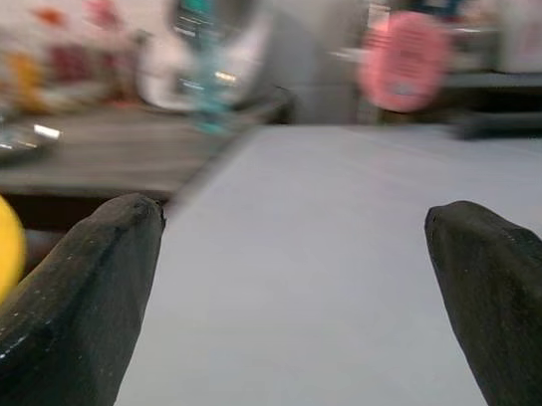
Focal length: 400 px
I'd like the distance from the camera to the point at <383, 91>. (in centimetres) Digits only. 64.4
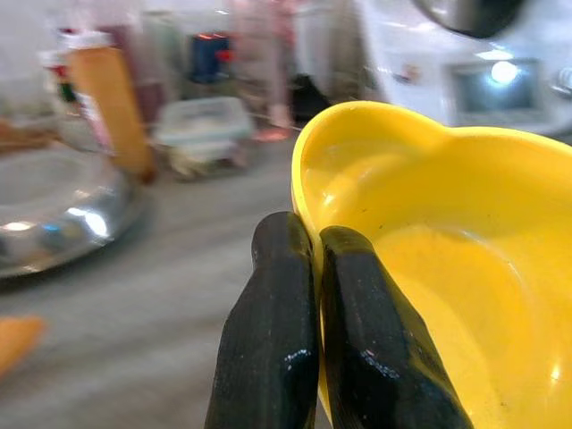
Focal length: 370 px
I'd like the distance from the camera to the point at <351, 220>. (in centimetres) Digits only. 14.7
